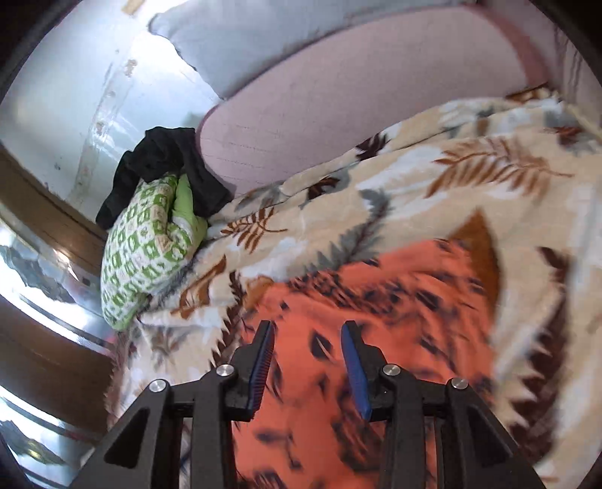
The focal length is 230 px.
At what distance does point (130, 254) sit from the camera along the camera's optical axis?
434mm

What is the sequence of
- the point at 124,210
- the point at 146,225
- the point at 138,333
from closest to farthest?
the point at 146,225 < the point at 124,210 < the point at 138,333

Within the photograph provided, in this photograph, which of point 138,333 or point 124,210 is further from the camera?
point 138,333

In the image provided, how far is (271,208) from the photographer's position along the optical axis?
42.6 cm

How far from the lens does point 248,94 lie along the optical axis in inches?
14.56

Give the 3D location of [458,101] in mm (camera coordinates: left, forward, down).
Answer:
(-248, 241, -265)

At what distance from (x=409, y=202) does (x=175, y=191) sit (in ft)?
1.774

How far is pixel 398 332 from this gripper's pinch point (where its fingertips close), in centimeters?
8.1

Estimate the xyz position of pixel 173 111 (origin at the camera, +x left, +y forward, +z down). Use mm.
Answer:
(448, 559, -519)

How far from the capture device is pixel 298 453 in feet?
0.476

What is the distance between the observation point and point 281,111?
0.342 meters

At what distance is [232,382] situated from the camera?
6.9 cm

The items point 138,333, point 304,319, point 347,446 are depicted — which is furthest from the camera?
point 138,333

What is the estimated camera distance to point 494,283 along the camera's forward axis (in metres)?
0.170

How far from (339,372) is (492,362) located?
12.9 cm

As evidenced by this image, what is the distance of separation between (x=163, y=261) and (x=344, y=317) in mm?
414

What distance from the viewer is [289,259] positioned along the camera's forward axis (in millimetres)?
318

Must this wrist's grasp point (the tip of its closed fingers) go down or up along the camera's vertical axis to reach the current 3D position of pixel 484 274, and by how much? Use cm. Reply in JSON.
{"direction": "up", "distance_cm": 2.6}

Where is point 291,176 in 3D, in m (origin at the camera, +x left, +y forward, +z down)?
(0.027, 0.414, -0.167)

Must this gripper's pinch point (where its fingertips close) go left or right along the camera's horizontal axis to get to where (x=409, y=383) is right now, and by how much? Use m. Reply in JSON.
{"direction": "right", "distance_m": 0.033}

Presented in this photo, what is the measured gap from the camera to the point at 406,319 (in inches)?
6.58

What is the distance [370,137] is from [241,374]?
15.16 inches

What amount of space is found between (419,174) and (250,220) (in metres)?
0.321

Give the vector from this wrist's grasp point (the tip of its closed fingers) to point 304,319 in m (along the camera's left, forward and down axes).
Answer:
(0.002, 0.090, 0.017)

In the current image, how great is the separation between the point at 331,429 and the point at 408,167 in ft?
1.050

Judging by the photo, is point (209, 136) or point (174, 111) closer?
point (209, 136)

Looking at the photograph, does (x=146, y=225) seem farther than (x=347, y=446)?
Yes
